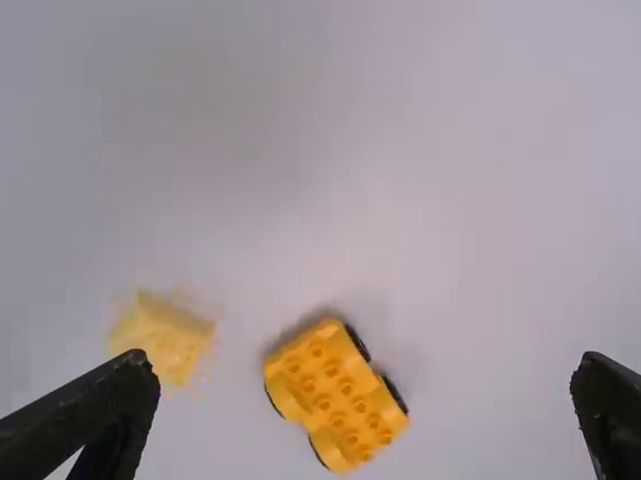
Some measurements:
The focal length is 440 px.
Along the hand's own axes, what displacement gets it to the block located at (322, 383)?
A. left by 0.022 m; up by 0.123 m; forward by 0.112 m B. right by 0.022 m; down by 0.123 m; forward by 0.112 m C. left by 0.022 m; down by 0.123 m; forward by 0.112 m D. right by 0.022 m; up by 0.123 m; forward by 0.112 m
C
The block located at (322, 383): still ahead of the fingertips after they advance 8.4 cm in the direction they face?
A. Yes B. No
A
